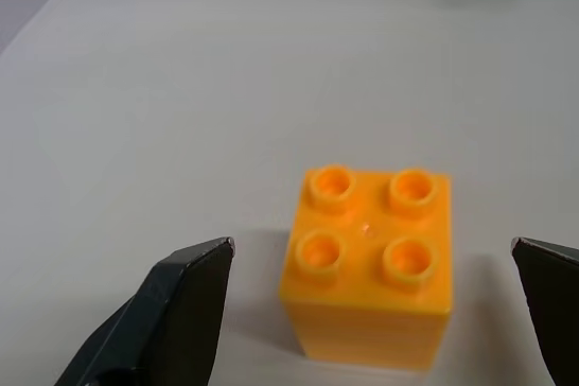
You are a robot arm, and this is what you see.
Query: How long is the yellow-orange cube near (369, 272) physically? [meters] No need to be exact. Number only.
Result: 0.04
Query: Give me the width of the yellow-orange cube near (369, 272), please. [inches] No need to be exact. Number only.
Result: 1
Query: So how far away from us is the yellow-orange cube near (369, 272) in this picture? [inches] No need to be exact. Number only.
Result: 3
